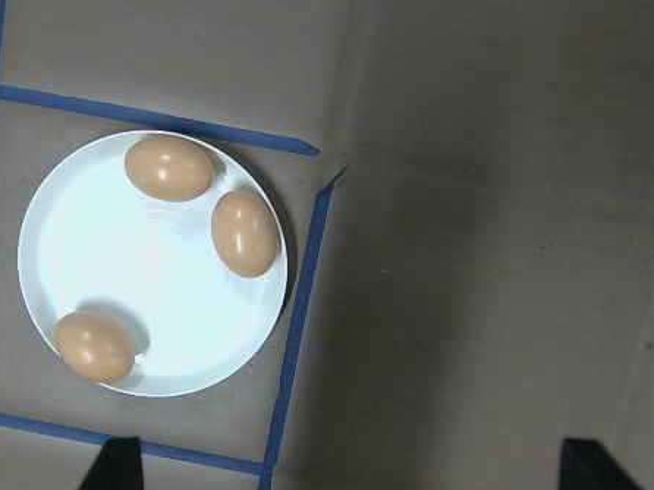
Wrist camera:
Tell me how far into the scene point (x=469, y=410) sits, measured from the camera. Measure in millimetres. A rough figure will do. 488
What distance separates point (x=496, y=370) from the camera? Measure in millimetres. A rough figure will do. 483
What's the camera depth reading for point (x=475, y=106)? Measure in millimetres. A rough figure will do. 452
